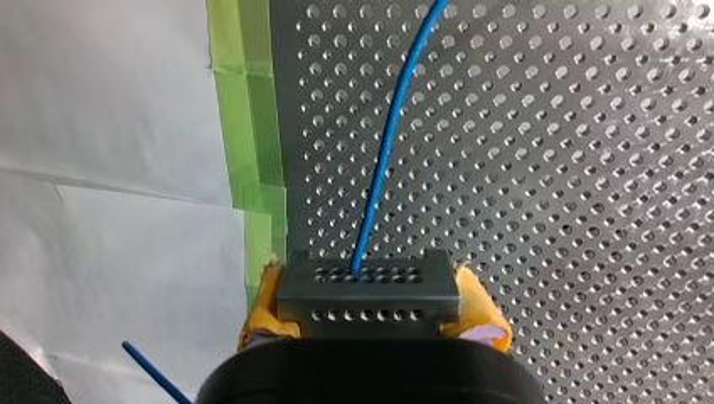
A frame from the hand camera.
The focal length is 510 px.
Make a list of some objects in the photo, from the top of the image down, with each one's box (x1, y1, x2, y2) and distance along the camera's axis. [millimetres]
white paper sheet: [0, 0, 231, 205], 441 mm
green tape: [209, 0, 288, 301], 391 mm
white paper sheet: [0, 173, 246, 404], 538 mm

